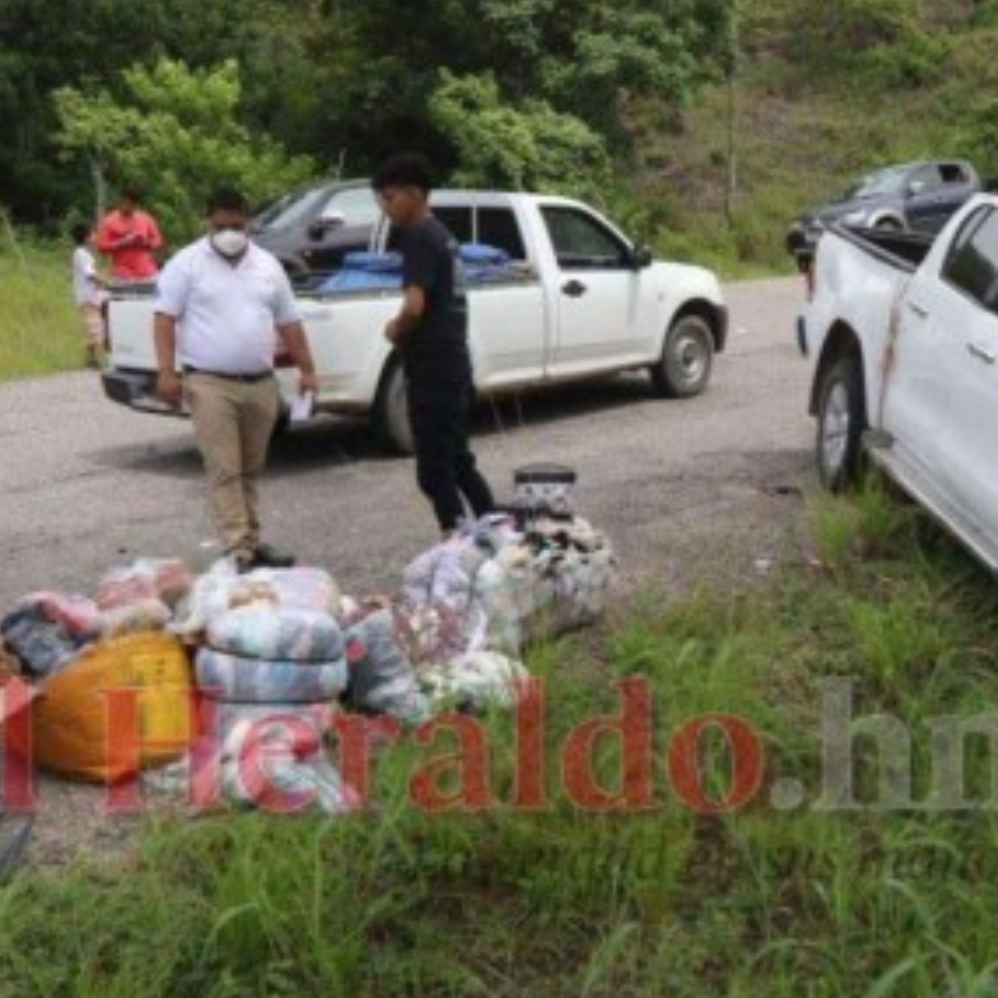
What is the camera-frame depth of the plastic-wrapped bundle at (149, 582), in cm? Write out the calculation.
Opposite edges: (97, 584), (193, 582)
Physical span across the line of sight ≈ 33.9 cm
Apparent span = √((193 − 97)² + (584 − 582)²) = 96 px
Focal length ≈ 1460 px
Depth = focal length × physical span / apparent span = 1460 × 33.9 / 96 = 515.6 cm
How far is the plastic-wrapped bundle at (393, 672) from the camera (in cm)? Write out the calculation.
Opposite edges: (366, 610), (412, 723)
Physical span across the line of sight ≈ 40.7 cm
Apparent span = √((412 − 366)² + (723 − 610)²) = 122 px
Depth = focal length × physical span / apparent span = 1460 × 40.7 / 122 = 487.1 cm
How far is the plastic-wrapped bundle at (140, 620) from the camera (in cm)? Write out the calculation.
Opposite edges: (103, 625), (171, 614)
Physical span across the line of sight ≈ 23.1 cm
Apparent span = √((171 − 103)² + (625 − 614)²) = 69 px
Depth = focal length × physical span / apparent span = 1460 × 23.1 / 69 = 488.8 cm
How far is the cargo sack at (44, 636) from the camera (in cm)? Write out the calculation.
Opposite edges: (15, 663), (91, 602)
Physical span across the line of sight ≈ 32.6 cm
Apparent span = √((91 − 15)² + (663 − 602)²) = 97 px
Depth = focal length × physical span / apparent span = 1460 × 32.6 / 97 = 490.7 cm
